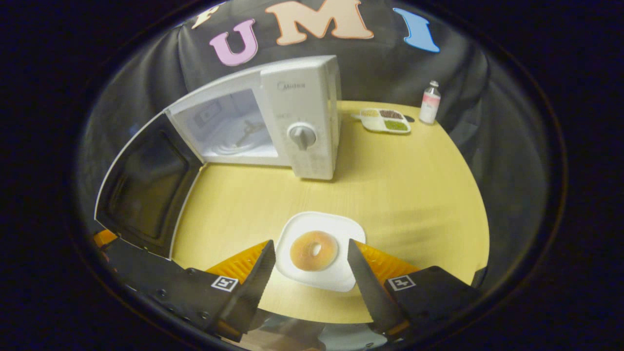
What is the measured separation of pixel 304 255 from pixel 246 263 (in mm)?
136

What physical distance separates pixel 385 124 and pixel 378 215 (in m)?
0.317

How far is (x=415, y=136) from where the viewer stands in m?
0.374

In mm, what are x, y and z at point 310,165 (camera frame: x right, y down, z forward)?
(-4, -28, 288)

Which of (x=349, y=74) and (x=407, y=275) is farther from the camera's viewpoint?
(x=349, y=74)

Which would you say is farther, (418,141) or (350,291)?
(418,141)

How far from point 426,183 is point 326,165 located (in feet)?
0.736

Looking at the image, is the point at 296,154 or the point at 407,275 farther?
the point at 296,154

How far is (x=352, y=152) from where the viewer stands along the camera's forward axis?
1.200 feet

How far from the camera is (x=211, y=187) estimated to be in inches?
14.80

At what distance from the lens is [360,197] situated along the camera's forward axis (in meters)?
0.285

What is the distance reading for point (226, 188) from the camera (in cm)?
36.3

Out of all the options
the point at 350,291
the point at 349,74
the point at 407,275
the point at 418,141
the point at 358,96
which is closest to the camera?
the point at 407,275

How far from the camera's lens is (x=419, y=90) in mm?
410

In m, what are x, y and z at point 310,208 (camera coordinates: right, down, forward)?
(-0.004, 0.062, 0.289)

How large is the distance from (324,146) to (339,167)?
0.114 meters

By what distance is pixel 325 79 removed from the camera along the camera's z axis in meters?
0.156

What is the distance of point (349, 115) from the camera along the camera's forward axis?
1.585 ft

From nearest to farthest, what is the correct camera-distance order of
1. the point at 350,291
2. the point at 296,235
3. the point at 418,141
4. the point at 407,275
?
the point at 407,275
the point at 350,291
the point at 296,235
the point at 418,141

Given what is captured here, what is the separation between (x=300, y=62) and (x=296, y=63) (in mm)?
15

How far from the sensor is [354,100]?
0.551 m

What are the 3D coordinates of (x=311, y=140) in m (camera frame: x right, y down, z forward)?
(-0.003, -0.067, 0.233)

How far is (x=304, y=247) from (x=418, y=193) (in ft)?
0.807
